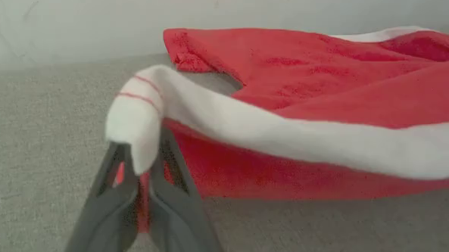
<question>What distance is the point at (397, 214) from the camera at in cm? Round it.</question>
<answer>23 centimetres</answer>
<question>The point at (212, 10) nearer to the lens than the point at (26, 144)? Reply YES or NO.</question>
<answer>NO</answer>
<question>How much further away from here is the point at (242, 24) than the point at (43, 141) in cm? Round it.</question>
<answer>27 centimetres</answer>
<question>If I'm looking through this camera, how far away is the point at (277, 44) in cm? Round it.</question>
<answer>35 centimetres</answer>
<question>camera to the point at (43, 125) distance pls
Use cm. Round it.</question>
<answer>25 centimetres</answer>
